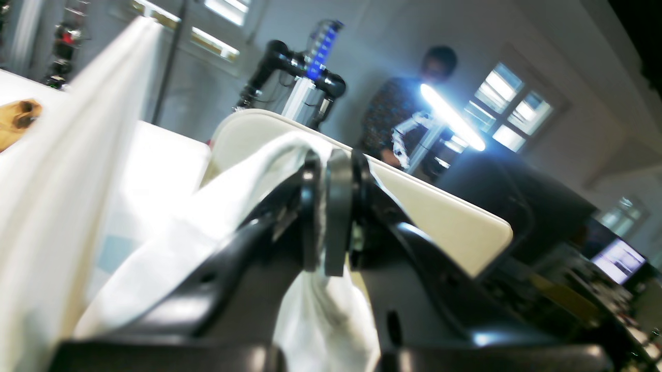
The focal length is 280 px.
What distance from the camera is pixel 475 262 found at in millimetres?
675

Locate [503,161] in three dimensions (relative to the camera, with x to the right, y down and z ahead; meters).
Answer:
(0.478, -0.077, 0.801)

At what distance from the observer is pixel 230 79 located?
88.04 inches

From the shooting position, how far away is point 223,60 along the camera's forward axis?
2.175m

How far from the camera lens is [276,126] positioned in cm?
45.3

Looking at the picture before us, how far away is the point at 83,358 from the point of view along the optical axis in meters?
0.039

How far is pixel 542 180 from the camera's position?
830 mm

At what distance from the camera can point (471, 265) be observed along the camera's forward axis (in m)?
0.679

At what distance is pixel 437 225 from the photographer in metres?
0.601

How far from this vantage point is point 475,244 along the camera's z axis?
649 mm
